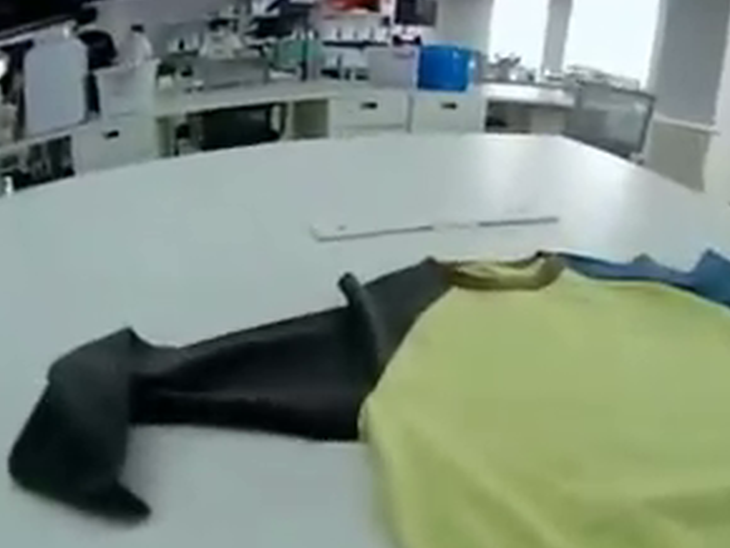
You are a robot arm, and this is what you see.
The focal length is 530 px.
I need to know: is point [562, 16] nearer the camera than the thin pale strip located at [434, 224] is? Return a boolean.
False

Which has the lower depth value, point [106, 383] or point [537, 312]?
Point [106, 383]

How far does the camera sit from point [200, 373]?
30.9cm

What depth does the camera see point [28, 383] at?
33.1cm

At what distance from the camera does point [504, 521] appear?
21.1cm

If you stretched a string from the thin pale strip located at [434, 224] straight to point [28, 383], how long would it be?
43.5cm

